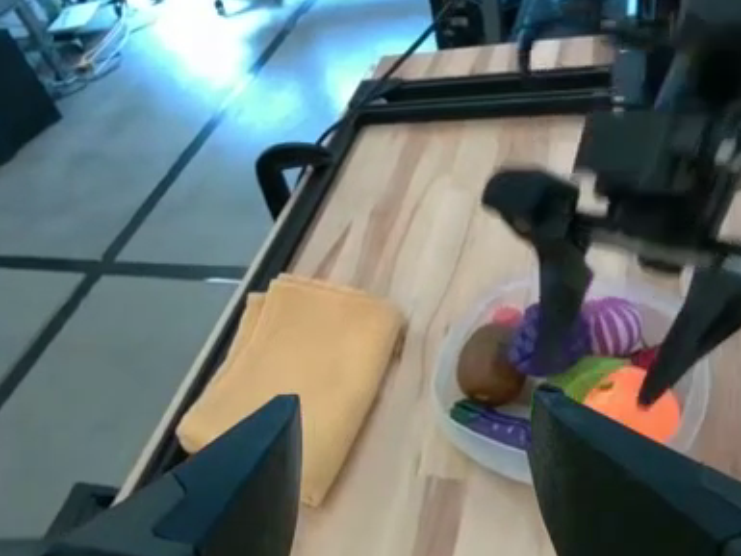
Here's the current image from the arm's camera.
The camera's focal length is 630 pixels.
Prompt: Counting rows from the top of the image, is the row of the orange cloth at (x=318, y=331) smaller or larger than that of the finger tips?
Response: Smaller.

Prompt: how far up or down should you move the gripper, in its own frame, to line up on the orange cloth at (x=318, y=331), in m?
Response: 0.14 metres down.

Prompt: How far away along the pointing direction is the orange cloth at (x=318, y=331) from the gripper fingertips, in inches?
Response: 16 inches.

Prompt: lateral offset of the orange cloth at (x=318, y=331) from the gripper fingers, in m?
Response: 0.04 metres left.

